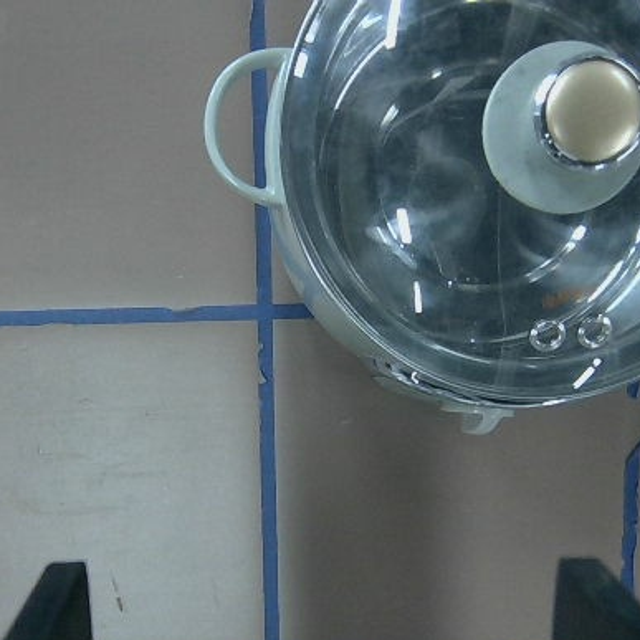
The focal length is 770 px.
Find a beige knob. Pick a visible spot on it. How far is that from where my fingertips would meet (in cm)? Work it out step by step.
Where the fingertips would meet: at (320, 582), depth: about 15.9 cm
Beige knob: at (594, 103), depth: about 29.1 cm
Ahead = object depth - fingertip depth = 29.1 - 15.9 = 13.2 cm
Right of the fingertips: about 11.3 cm
Down from the fingertips: about -14.8 cm
Distance = sqrt(ahead^2 + right^2 + down^2) = sqrt(13.2^2 + 11.3^2 + (-14.8)^2) = 22.8 cm
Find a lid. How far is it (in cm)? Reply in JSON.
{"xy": [533, 186], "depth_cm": 31.3}
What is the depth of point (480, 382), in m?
0.364
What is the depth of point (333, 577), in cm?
51.2
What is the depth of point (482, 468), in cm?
50.4
